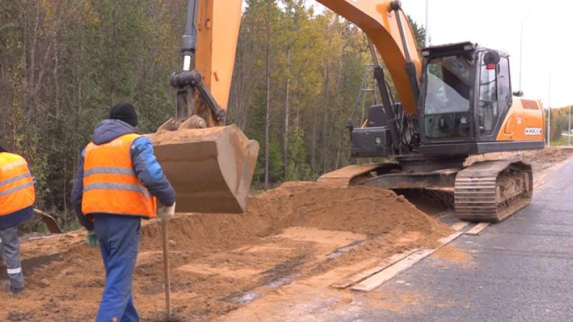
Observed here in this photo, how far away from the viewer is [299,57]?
83.5 feet

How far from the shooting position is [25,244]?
7314 millimetres

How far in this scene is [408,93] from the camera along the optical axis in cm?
1106

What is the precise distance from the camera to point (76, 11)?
15476mm

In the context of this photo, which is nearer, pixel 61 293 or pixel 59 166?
pixel 61 293

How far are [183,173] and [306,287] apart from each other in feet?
6.28

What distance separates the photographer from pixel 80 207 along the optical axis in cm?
418

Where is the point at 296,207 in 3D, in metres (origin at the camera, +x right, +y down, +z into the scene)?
(0.18, 0.85, 10.21)

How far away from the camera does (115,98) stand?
18744 millimetres

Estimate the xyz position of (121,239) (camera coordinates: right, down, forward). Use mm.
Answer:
(-1166, 558, 3846)

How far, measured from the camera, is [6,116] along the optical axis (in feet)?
44.8

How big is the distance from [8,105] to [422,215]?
34.8ft

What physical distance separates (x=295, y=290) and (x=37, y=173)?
35.3 ft

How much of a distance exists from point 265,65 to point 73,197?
20645mm

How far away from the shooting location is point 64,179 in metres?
16.7

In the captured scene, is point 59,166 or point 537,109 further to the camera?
point 59,166

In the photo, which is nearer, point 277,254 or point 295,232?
point 277,254

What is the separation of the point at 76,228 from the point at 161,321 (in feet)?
31.6

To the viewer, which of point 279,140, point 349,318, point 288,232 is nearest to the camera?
point 349,318

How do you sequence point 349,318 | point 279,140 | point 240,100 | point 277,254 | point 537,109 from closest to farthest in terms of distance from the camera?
1. point 349,318
2. point 277,254
3. point 537,109
4. point 240,100
5. point 279,140

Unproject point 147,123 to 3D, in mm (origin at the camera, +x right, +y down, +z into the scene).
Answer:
(-4838, -1319, 19151)

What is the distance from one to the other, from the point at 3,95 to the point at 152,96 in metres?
6.41

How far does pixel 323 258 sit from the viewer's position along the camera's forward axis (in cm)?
706
